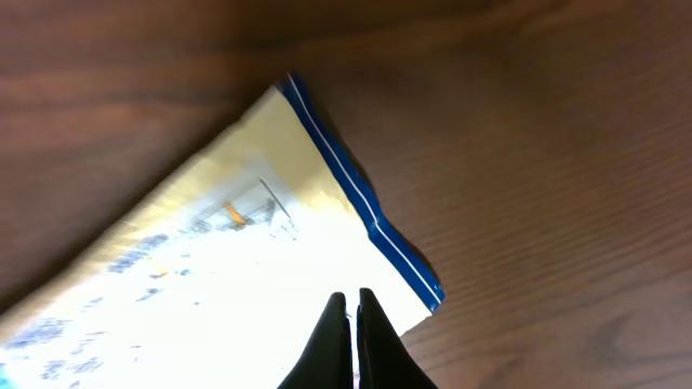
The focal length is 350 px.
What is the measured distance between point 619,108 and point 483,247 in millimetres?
106

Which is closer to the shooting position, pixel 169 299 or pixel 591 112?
pixel 169 299

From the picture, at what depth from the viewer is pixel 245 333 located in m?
0.174

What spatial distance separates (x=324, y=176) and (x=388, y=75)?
0.184 ft

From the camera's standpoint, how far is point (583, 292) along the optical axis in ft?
0.685

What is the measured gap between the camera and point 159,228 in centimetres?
15.7

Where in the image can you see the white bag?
[216, 260]

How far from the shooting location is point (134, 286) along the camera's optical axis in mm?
160

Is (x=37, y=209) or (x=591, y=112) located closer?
(x=37, y=209)

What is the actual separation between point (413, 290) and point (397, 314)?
0.016 meters

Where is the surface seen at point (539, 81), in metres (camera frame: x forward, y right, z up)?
(0.178, 0.100, 0.057)

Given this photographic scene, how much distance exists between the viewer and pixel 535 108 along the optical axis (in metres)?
0.181

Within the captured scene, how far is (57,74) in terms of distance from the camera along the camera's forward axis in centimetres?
13.9

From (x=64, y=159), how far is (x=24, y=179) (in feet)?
0.059

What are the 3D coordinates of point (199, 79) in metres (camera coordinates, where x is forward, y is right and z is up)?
(0.149, -0.061, 0.049)

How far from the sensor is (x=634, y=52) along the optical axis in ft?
0.606

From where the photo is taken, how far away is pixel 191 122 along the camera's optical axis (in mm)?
152
